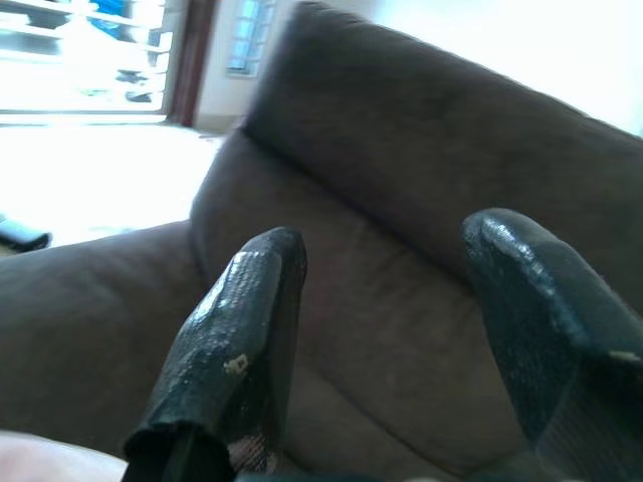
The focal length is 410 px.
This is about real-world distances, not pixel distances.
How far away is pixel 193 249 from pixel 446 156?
1.212ft

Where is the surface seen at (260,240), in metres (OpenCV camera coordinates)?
(-0.012, 0.002, 0.084)

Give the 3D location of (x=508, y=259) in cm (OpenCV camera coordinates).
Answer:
(3.5, 0.5, 7.6)

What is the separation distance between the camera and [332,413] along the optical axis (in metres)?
0.488

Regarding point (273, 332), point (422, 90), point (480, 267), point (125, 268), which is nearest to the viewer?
point (273, 332)

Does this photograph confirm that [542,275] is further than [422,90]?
No

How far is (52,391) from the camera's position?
0.380m

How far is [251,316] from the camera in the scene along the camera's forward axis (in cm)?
6.1

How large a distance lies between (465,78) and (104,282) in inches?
18.93

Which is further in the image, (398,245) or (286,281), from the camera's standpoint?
(398,245)

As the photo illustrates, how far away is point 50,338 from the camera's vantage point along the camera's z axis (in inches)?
15.86

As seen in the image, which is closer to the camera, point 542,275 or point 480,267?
point 542,275

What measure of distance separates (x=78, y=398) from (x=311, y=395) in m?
0.252

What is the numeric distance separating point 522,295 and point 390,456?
473 millimetres

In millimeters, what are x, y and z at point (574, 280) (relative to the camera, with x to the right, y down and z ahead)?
(40, 8, 64)

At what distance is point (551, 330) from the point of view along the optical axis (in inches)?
2.43

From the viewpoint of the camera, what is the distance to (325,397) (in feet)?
1.614

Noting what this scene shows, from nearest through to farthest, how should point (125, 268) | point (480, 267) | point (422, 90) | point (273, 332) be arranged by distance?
1. point (273, 332)
2. point (480, 267)
3. point (422, 90)
4. point (125, 268)

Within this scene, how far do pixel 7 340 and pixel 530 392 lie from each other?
0.460 m

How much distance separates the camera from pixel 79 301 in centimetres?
45.1

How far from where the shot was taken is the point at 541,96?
0.427 meters

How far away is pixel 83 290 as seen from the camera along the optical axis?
46.5cm
